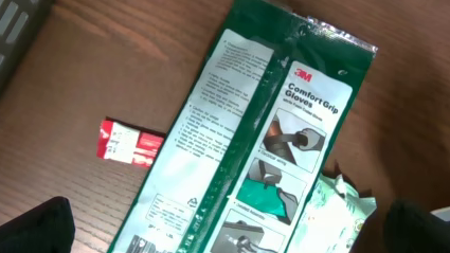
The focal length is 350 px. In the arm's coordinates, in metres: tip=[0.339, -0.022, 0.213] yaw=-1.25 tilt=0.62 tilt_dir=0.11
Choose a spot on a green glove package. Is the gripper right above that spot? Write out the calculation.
Green glove package: at (205, 234)
Spot straight below the gripper: (189, 170)
Error right in the image ≈ 0.015 m
Error up in the image ≈ -0.051 m
Image right, in the arm's axes = (cos(yaw), sin(yaw)) = (cos(-1.25), sin(-1.25)) = (0.315, -0.949)
Image up, in the arm's axes = (-sin(yaw), cos(yaw)) = (0.949, 0.315)
Move = error right × image right + error up × image up = 0.015 × (0.315, -0.949) + (-0.051) × (0.949, 0.315) = (-0.044, -0.030) m
Target = tip + move = (0.339, -0.022) + (-0.044, -0.030) = (0.295, -0.052) m
Distance to move = √((-0.044)² + (-0.030)²) = 0.053 m
Lined up (within 0.02 m)? 0.053 ≥ 0.02, so no
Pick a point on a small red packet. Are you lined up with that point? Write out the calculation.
Small red packet: at (130, 144)
Spot straight below the gripper: (189, 170)
Error right in the image ≈ -0.052 m
Error up in the image ≈ 0.022 m
Image right, in the arm's axes = (cos(yaw), sin(yaw)) = (cos(-1.25), sin(-1.25)) = (0.315, -0.949)
Image up, in the arm's axes = (-sin(yaw), cos(yaw)) = (0.949, 0.315)
Move = error right × image right + error up × image up = -0.052 × (0.315, -0.949) + 0.022 × (0.949, 0.315) = (0.004, 0.056) m
Target = tip + move = (0.339, -0.022) + (0.004, 0.056) = (0.343, 0.034) m
Distance to move = √(0.004² + 0.056²) = 0.056 m
Lined up (within 0.02 m)? 0.056 ≥ 0.02, so no
